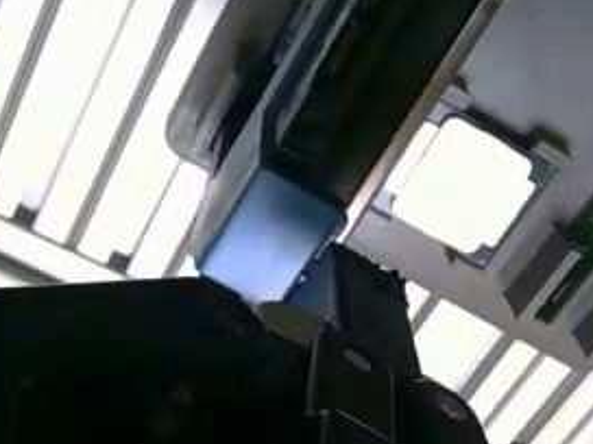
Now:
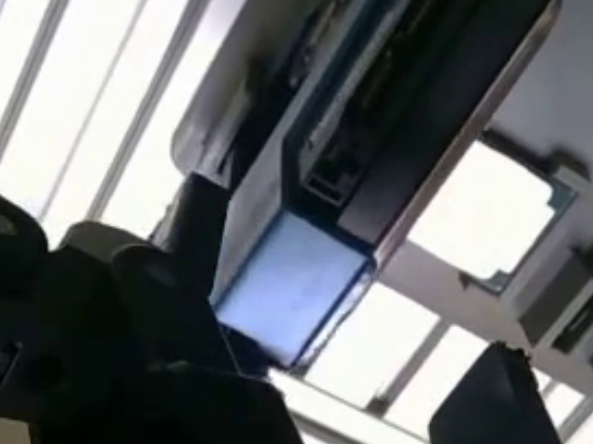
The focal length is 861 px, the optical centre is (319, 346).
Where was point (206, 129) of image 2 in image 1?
[198, 111]
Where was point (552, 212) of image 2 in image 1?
[533, 186]
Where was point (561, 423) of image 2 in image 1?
[548, 392]
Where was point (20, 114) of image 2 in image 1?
[21, 100]
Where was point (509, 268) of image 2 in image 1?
[492, 242]
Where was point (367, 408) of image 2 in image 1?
hidden
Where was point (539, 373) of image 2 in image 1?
[526, 346]
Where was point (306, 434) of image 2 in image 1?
hidden
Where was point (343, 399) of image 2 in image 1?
hidden
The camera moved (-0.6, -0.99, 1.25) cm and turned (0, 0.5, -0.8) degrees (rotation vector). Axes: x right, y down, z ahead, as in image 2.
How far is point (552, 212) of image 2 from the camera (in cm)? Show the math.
In image 1: (533, 186)
Lens distortion: small
Without the rotation = (533, 186) rotated by (0, -0.5, 0.8) degrees = (527, 189)
Parallax in x = 527 − 552 = -25 px
Pixels from centre = 527 − 319 = 208 px
Depth = (focal length × move right − pixels from centre × move ahead) ÷ parallax = (861 × (-0.6) − 208 × 1.25) ÷ (-25) = (-516.6 − 260) ÷ (-25) = -776.6 ÷ (-25) = 31.1 cm
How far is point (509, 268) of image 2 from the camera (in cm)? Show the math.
In image 1: (492, 242)
Lens distortion: small
Without the rotation = (492, 242) rotated by (0, -0.5, 0.8) degrees = (486, 245)
Parallax in x = 486 − 509 = -23 px
Pixels from centre = 486 − 319 = 167 px
Depth = (focal length × move right − pixels from centre × move ahead) ÷ parallax = (861 × (-0.6) − 167 × 1.25) ÷ (-23) = (-516.6 − 208.75) ÷ (-23) = -725.35 ÷ (-23) = 31.5 cm
